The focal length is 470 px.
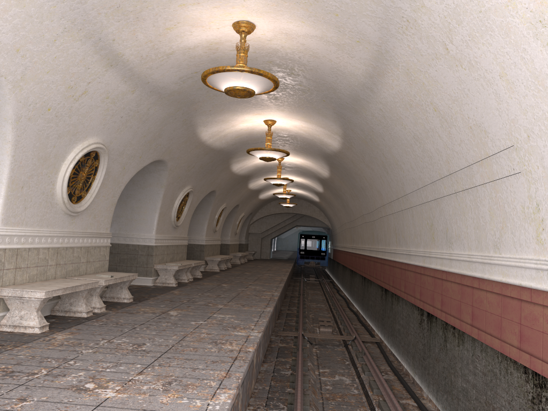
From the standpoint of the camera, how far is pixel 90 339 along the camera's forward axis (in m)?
5.45

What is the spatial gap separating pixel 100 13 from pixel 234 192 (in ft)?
46.7

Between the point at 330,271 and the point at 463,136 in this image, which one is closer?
the point at 463,136

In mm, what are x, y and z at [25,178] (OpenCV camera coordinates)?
(-3148, -343, 6023)

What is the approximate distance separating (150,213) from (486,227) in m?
8.47

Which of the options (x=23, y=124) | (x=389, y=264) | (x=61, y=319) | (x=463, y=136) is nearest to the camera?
(x=463, y=136)

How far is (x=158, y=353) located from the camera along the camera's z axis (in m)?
4.99

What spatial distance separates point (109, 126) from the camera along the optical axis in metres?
7.36

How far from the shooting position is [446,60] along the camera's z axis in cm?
451

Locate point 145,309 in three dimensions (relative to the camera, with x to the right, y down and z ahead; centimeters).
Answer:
(-213, 172, 789)

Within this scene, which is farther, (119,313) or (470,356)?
(119,313)

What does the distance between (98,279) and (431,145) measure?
5.24m

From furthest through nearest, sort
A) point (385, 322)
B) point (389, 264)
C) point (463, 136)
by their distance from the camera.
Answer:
point (385, 322) → point (389, 264) → point (463, 136)

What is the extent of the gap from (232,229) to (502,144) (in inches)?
792

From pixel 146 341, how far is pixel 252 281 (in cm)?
869

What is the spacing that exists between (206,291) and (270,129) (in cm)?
403

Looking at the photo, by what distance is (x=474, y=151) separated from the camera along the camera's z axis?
4.93m

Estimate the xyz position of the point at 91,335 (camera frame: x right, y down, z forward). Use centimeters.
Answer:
(-217, 155, 565)

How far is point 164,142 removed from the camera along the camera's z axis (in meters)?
9.55

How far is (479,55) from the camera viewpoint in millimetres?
3977

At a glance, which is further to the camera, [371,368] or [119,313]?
[371,368]

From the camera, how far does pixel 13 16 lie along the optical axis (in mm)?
4430

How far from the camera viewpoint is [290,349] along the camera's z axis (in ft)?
32.9
